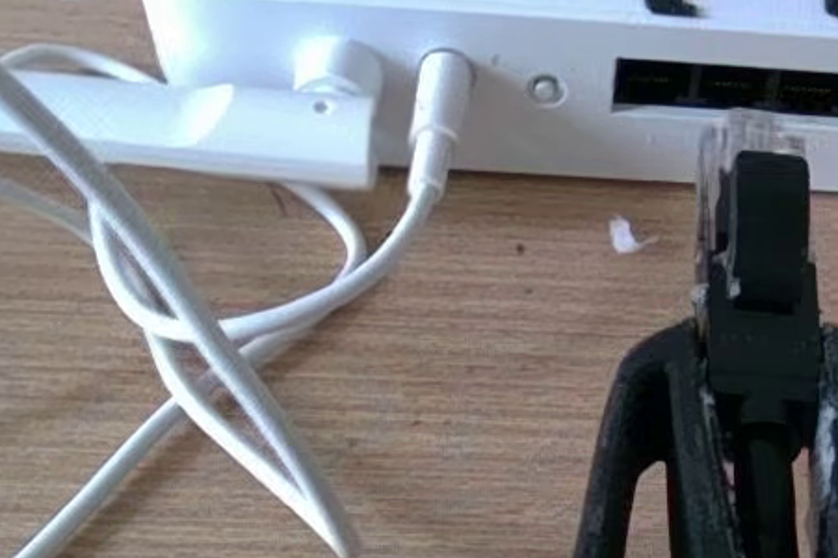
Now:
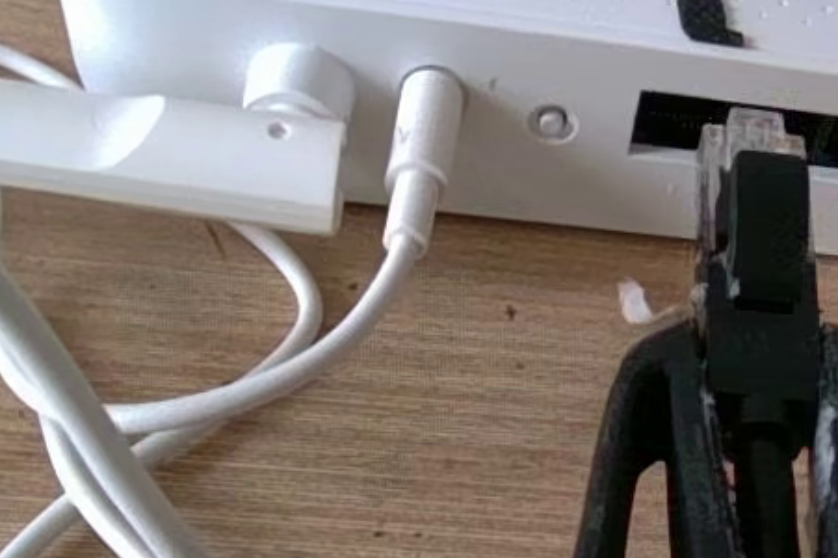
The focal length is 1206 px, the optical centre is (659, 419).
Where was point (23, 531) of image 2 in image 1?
[141, 426]
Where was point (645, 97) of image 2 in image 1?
[621, 64]
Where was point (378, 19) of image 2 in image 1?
[398, 13]
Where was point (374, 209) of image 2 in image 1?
[403, 169]
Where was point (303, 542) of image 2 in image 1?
[357, 430]
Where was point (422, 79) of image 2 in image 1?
[436, 59]
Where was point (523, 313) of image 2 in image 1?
[530, 248]
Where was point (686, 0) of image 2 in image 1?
out of view
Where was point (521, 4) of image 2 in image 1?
out of view
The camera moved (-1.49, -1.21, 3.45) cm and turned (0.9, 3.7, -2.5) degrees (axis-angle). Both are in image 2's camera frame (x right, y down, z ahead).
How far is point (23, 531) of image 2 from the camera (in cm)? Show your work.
In image 1: (141, 426)
Lens distortion: small
Without the rotation = (141, 426) rotated by (-0.9, -3.7, 2.5) degrees = (46, 420)
Shift in y = 420 - 531 = -111 px
Pixels from centre = 420 - 419 = 1 px
Depth = (focal length * move down - pixels from centre * move ahead) / shift = (1206 * (-1.21) - 1 * 3.45) / (-111) = (-1459.26 - 3.45) / (-111) = -1462.71 / (-111) = 13.2 cm
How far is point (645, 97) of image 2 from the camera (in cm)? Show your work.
In image 1: (621, 64)
Lens distortion: small
Without the rotation = (621, 64) rotated by (-0.9, -3.7, 2.5) degrees = (558, 80)
Shift in x = 558 - 645 = -87 px
Pixels from centre = 558 - 659 = -101 px
Depth = (focal length * move right - pixels from centre * move ahead) / shift = (1206 * (-1.49) - (-101) * 3.45) / (-87) = (-1796.94 - (-348.45)) / (-87) = -1448.49 / (-87) = 16.6 cm
